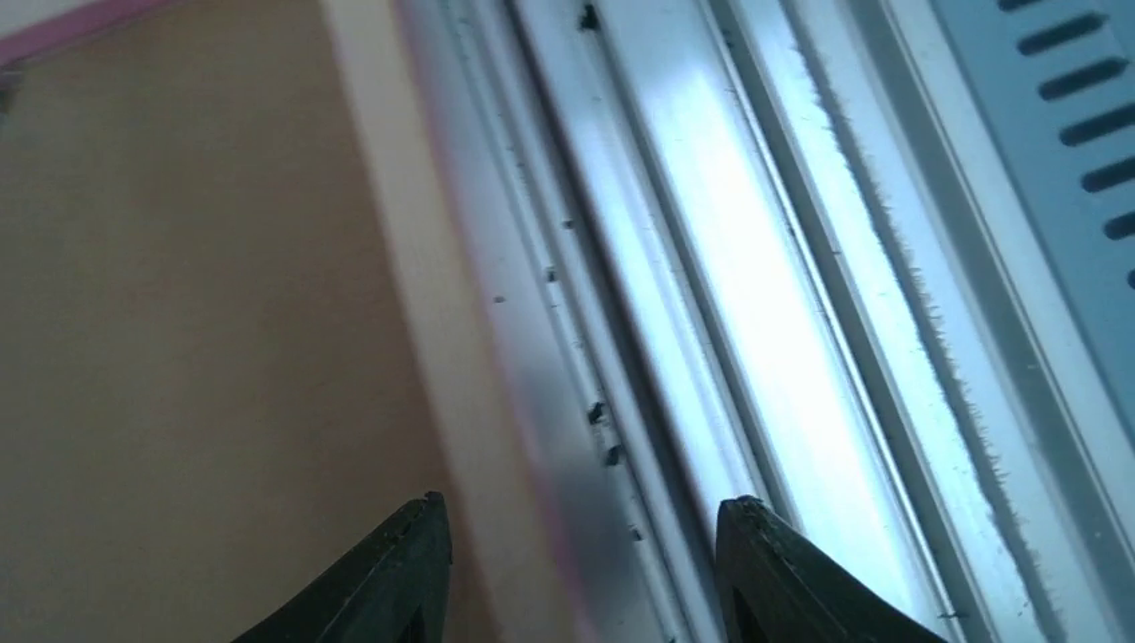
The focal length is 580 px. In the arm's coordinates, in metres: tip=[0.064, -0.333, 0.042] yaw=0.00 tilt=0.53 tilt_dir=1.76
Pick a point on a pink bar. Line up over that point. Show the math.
Pink bar: pixel (36, 34)
Where the gripper would land: (599, 481)
Error right in the image ≈ -0.154 m
Error up in the image ≈ 0.120 m
Image right, in the arm's axes = (cos(yaw), sin(yaw)) = (cos(0.00), sin(0.00)) = (1.000, 0.000)
Image up, in the arm's axes = (-sin(yaw), cos(yaw)) = (0.000, 1.000)
Move = error right × image right + error up × image up = -0.154 × (1.000, 0.000) + 0.120 × (0.000, 1.000) = (-0.154, 0.120) m
New position = tip + move = (0.064, -0.333) + (-0.154, 0.120) = (-0.090, -0.213) m
Distance to move = √((-0.154)² + 0.120²) = 0.195 m
Lined up already (within 0.02 m)? 0.195 ≥ 0.02, so no
